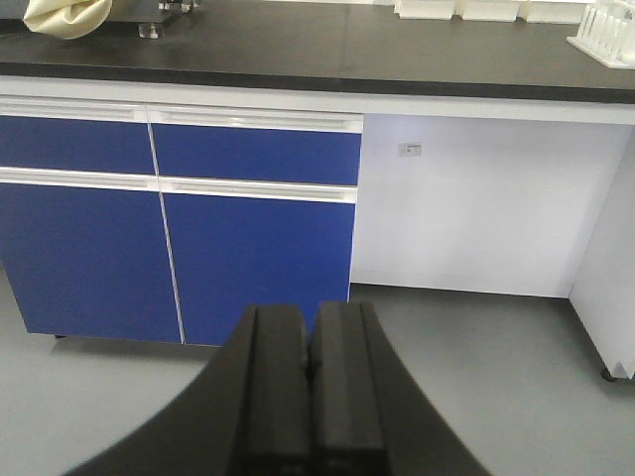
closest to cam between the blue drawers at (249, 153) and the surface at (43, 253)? The closer one is the blue drawers at (249, 153).
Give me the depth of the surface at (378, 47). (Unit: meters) Maybe 0.985 m.
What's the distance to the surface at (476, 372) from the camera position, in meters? 1.181 m or so.
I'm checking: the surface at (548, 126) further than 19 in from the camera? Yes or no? Yes.
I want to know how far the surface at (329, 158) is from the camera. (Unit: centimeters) Depth: 90.7 cm.
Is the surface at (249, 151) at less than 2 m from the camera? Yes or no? Yes.
